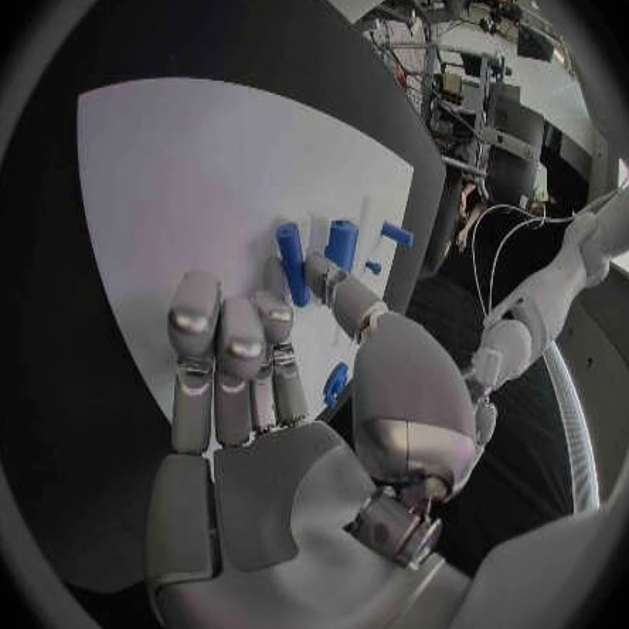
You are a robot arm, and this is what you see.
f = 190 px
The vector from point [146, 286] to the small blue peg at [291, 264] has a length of 9 centimeters.
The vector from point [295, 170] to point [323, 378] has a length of 25 centimeters.
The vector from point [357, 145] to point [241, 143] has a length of 11 centimeters.
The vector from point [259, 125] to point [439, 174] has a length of 56 centimeters.
